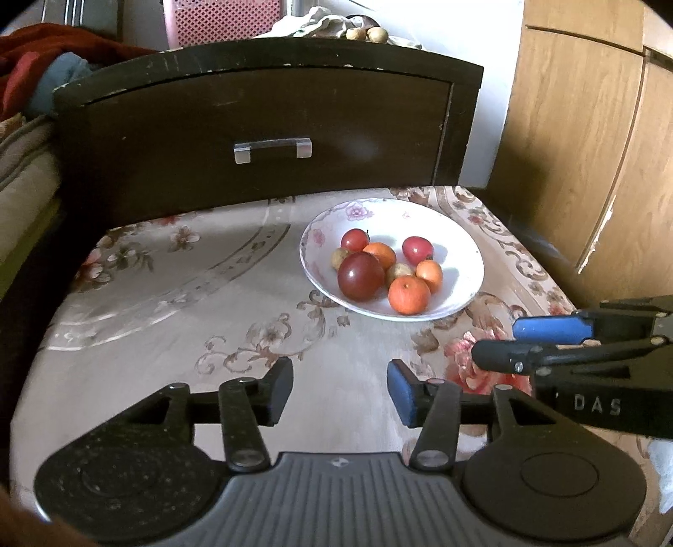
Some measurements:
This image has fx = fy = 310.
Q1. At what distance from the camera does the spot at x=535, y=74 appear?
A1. 54.8 cm.

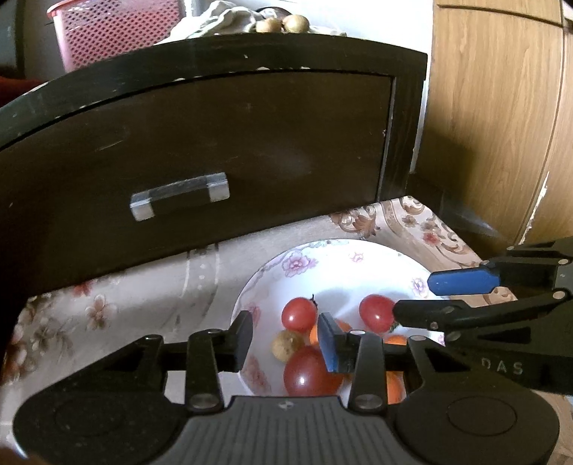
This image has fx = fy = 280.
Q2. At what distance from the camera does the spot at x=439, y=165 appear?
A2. 71.5 cm.

